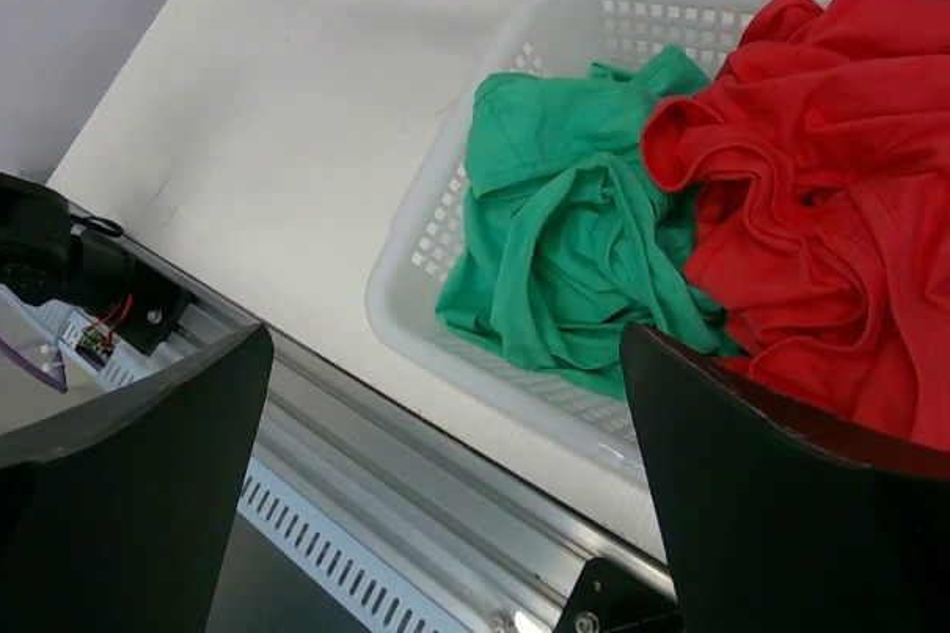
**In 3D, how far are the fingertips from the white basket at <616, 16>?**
30.9 cm, roughly.

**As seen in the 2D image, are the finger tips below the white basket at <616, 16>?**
Yes.

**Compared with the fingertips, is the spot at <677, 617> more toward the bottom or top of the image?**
The spot at <677, 617> is closer to the bottom edge than the fingertips.

